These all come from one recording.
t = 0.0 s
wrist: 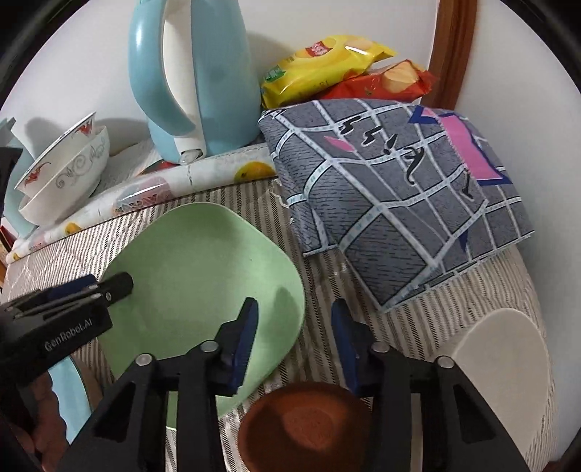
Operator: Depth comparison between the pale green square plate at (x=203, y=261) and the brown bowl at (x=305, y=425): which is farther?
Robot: pale green square plate
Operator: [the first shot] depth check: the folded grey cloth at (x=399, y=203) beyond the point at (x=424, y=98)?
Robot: no
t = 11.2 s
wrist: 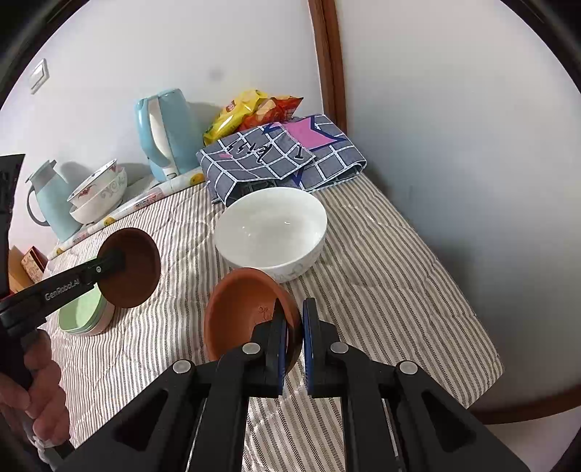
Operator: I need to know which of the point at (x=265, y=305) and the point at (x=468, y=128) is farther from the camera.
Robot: point at (x=468, y=128)
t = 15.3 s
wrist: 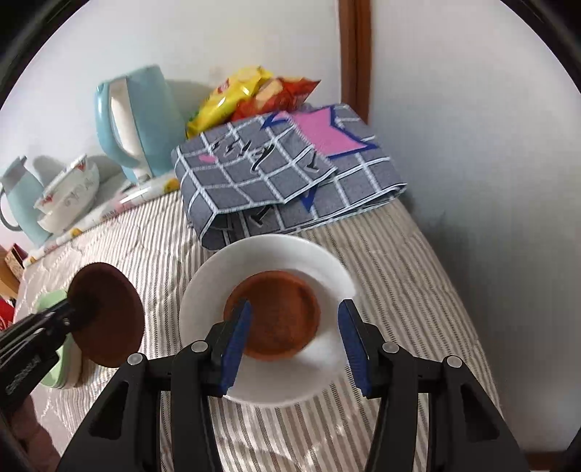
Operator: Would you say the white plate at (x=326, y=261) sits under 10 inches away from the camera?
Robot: yes
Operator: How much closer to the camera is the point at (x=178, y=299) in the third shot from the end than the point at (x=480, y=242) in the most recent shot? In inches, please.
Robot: 4
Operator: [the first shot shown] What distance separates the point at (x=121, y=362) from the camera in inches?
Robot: 5
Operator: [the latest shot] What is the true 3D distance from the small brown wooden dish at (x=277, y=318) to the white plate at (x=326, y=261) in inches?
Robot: 2
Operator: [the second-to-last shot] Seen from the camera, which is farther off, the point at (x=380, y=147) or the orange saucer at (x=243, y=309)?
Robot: point at (x=380, y=147)
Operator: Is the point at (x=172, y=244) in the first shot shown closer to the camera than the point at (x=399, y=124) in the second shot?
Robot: yes
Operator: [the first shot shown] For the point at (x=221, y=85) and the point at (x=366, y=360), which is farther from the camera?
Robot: point at (x=221, y=85)
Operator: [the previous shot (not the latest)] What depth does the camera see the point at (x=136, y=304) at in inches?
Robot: 6
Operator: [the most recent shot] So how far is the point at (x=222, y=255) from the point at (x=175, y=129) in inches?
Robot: 11
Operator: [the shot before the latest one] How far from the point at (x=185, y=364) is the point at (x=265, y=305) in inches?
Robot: 3
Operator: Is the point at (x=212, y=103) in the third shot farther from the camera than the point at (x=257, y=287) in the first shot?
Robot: yes
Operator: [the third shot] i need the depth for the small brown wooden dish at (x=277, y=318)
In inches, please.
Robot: 6
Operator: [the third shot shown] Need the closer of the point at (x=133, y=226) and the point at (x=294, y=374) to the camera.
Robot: point at (x=294, y=374)
